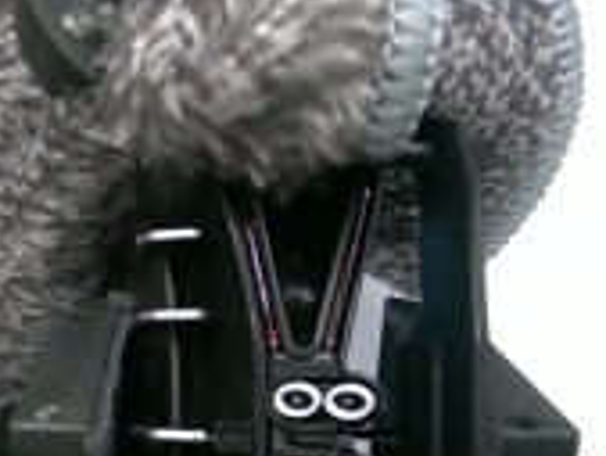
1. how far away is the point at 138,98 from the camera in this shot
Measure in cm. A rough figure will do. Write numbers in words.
Seven centimetres.
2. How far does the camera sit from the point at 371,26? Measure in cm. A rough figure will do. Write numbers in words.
Eight centimetres.
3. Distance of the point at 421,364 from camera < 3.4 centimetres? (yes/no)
No.
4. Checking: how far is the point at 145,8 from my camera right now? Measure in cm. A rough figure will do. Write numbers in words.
Eight centimetres.
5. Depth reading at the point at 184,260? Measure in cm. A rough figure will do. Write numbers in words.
Eight centimetres.
